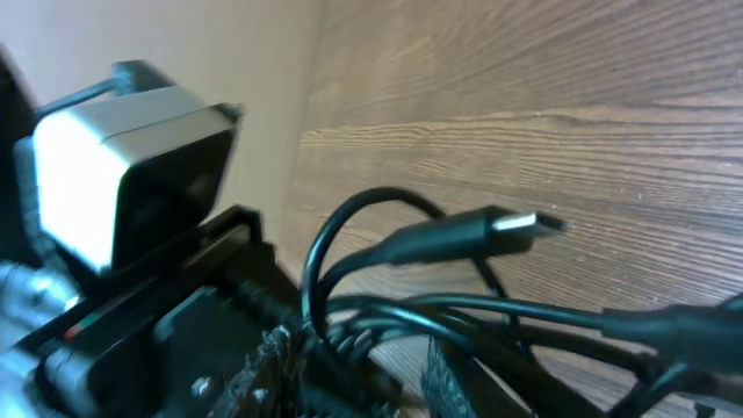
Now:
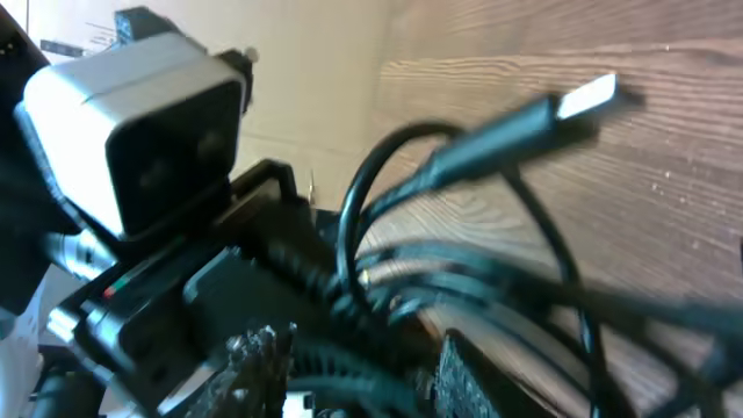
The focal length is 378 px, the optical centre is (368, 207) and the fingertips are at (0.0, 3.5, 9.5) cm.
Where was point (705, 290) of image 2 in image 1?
[594, 293]
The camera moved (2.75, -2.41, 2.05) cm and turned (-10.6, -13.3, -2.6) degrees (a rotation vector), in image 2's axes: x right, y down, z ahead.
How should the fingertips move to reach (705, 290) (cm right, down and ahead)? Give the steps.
In image 1: (594, 293)
Lens distortion: small
Without the rotation = (594, 293) rotated by (10.6, 13.3, 2.6) degrees = (722, 245)
Parallax in y = 245 − 290 = -45 px
Pixels from centre = 245 − 207 = 38 px
Depth = (focal length × move down − pixels from centre × move ahead) ÷ parallax = (378 × (-2.41) − 38 × 2.05) ÷ (-45) = (-910.98 − 77.9) ÷ (-45) = -988.88 ÷ (-45) = 22.0 cm
Right of the camera ≈ 19.9 cm
Down from the camera ≈ 4.9 cm
Offset = (right, down, depth) − fingertips = (19.9, 4.9, 22.0) − (0.0, 3.5, 9.5) = (19.9, 1.4, 12.5) cm
Is that point where the fingertips would close? no
